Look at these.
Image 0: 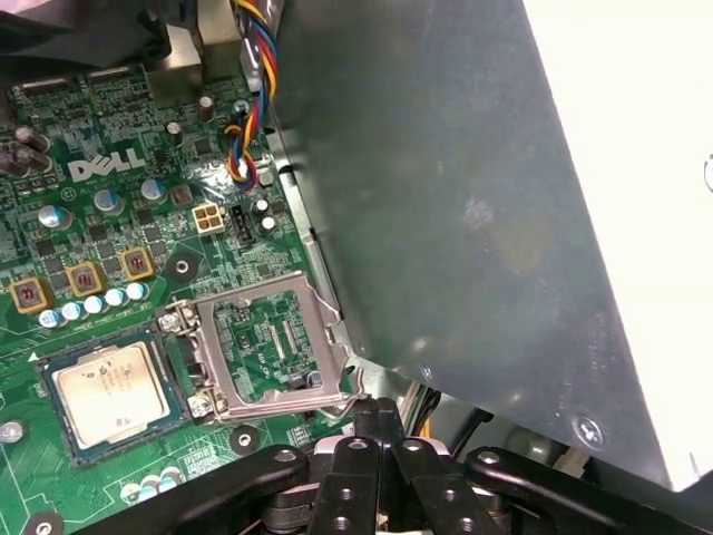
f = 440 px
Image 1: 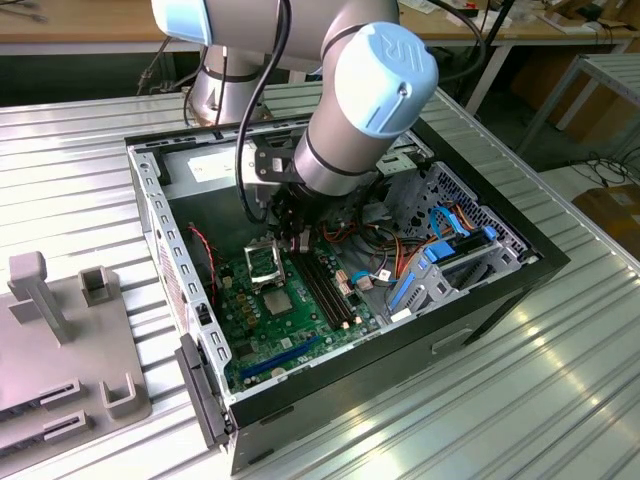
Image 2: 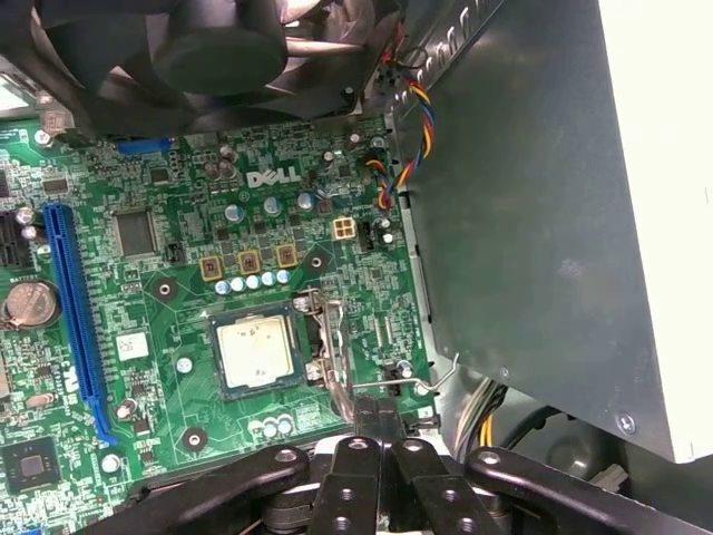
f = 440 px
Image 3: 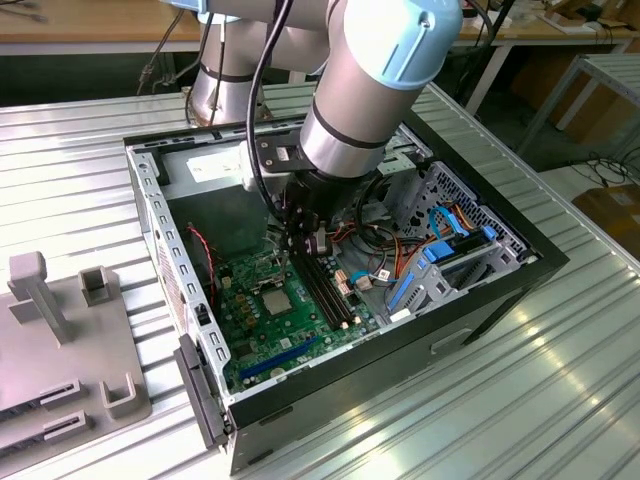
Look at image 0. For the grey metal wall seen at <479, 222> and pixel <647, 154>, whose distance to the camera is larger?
the grey metal wall seen at <479, 222>
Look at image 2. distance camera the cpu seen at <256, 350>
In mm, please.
approx. 217 millimetres
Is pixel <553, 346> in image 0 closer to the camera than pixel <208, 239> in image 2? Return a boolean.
true
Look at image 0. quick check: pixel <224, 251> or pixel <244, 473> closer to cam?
pixel <244, 473>
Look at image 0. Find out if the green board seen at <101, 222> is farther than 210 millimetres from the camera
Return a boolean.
false
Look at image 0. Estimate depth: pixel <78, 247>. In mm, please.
approx. 166 millimetres
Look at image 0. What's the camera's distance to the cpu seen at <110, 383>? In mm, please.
approx. 162 millimetres
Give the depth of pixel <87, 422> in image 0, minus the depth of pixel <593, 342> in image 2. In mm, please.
38 millimetres
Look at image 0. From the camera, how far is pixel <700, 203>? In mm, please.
approx. 66 millimetres
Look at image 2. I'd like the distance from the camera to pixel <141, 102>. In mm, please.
approx. 150 millimetres
